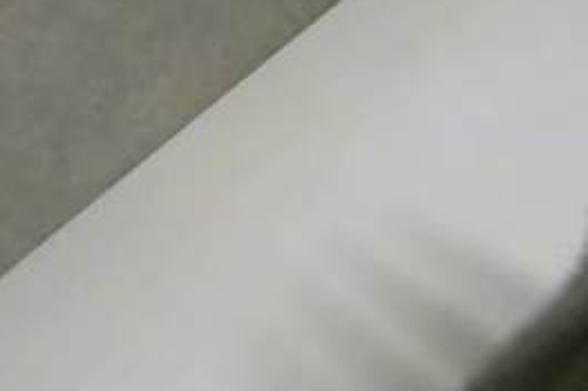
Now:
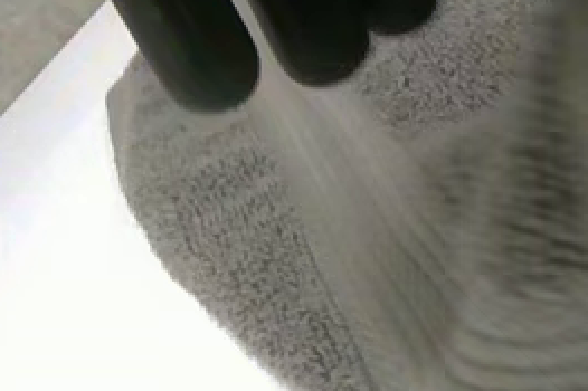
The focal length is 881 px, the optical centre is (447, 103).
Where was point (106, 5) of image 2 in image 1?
out of view
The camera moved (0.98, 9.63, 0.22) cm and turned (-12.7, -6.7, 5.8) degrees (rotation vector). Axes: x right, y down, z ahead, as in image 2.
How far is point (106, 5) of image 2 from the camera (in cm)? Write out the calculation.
Same point in image 1: out of view, so can't triangulate
Estimated depth: about 62.7 cm
